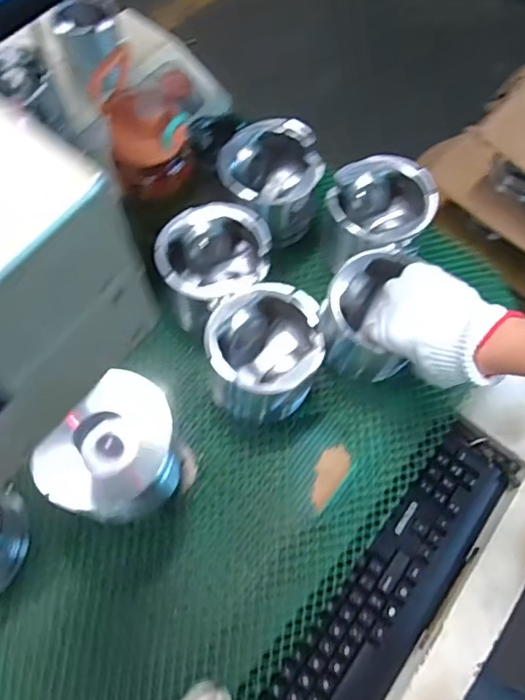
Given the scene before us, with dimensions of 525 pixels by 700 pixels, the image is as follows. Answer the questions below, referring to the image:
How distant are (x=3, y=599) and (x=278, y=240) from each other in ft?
1.623

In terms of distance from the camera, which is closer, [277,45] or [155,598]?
[155,598]

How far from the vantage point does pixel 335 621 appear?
1.938ft

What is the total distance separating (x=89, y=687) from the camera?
0.499 m

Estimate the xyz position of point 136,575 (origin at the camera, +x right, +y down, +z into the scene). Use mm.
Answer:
(-120, 214, 531)

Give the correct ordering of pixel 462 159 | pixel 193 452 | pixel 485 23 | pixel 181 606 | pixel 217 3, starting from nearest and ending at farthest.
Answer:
pixel 181 606, pixel 193 452, pixel 462 159, pixel 485 23, pixel 217 3

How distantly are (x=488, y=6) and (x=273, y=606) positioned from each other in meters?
1.967

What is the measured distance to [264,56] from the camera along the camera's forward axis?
2111 millimetres

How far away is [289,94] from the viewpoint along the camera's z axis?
2131 mm

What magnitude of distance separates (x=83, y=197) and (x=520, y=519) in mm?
650

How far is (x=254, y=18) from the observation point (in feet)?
6.794

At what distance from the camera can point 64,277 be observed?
0.546 ft

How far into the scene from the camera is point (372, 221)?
25.91 inches

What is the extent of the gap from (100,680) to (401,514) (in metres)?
0.351

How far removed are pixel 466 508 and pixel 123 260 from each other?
581mm

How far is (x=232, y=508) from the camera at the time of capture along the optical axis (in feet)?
1.813

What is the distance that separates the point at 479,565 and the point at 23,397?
1.958ft

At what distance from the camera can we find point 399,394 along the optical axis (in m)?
0.614

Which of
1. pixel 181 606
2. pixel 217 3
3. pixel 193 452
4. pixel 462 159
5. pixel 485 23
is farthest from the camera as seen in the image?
pixel 217 3

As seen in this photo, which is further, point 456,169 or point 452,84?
point 452,84

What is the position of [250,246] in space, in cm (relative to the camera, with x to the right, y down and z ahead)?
(-1.3, -11.4, 61.8)

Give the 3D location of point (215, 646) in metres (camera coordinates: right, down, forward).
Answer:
(-0.043, 0.270, 0.510)

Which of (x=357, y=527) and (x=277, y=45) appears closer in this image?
(x=357, y=527)
